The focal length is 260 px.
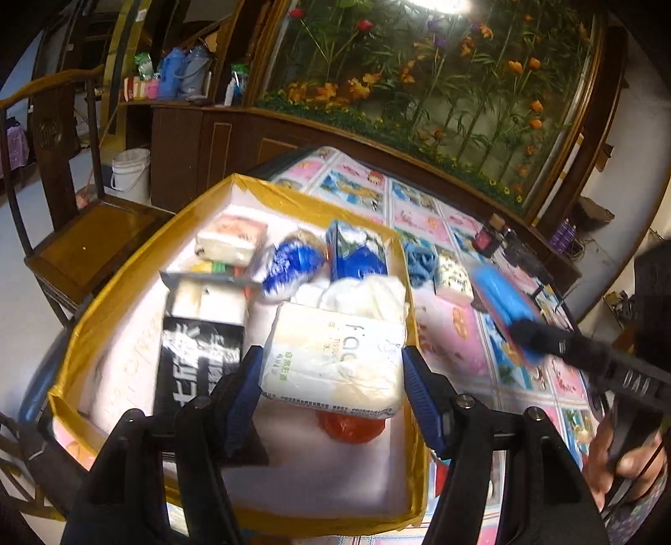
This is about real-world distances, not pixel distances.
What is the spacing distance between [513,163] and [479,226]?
39.18 inches

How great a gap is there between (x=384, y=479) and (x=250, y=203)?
333 millimetres

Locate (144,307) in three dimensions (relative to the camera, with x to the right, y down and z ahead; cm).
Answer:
(-15.5, 2.1, 16.8)

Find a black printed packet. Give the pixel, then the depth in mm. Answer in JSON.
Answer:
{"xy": [197, 361], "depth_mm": 126}

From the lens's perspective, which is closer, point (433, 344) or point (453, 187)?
point (433, 344)

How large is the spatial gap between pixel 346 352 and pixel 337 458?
93 millimetres

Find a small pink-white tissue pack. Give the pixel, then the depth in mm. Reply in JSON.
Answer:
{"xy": [233, 240], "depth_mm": 208}

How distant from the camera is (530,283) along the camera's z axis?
1.677 feet

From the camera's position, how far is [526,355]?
0.423 ft

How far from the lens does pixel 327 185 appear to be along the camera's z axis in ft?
1.53

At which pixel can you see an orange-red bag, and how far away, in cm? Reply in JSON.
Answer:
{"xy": [352, 426], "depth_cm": 13.7}

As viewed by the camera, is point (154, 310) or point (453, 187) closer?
point (154, 310)

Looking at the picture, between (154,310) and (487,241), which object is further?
(487,241)

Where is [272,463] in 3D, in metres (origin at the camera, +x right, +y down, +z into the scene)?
(-0.039, 0.114, 0.131)

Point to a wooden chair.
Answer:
(92, 238)

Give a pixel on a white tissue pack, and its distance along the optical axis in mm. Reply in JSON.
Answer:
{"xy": [336, 356], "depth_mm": 111}

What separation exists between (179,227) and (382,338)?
208 mm

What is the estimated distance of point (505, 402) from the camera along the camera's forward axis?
22.5cm

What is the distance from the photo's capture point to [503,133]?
3.508ft

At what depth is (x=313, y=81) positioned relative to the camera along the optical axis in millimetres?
1080

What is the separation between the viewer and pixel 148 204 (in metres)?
1.44

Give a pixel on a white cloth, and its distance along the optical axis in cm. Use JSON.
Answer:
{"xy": [369, 293], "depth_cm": 19.4}

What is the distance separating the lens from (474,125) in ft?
3.58
